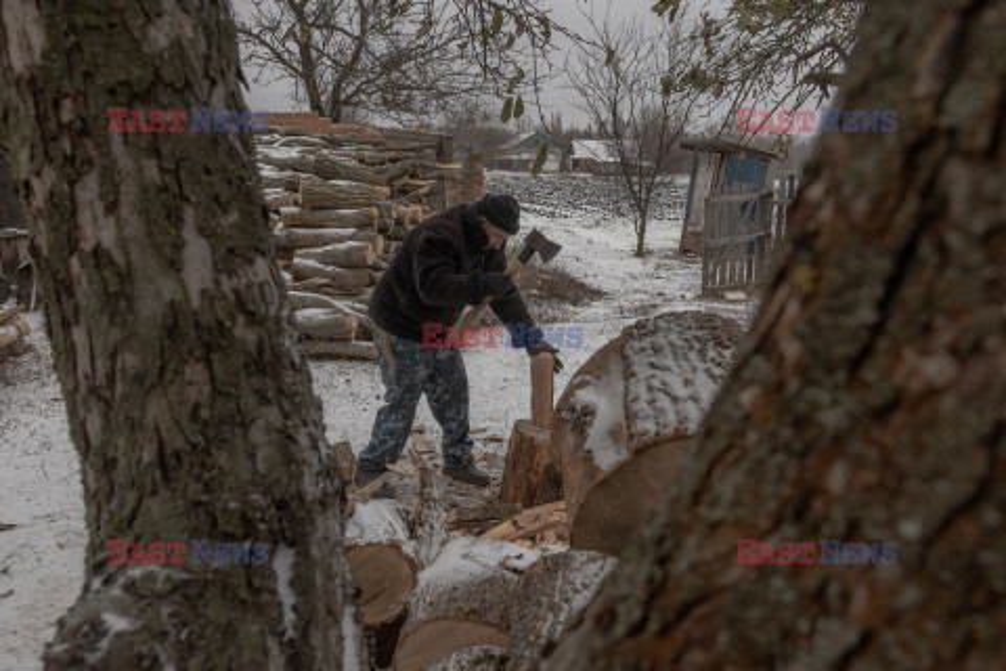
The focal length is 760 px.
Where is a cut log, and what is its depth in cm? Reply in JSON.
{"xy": [636, 420], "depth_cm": 245.5}
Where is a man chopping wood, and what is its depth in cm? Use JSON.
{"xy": [441, 298], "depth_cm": 342.2}
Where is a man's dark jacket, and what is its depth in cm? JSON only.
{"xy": [441, 277], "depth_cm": 340.4}
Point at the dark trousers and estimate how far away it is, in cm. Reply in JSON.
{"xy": [407, 395], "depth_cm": 377.5}
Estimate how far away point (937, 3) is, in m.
1.048
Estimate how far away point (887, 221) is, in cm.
106.5
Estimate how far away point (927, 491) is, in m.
1.056
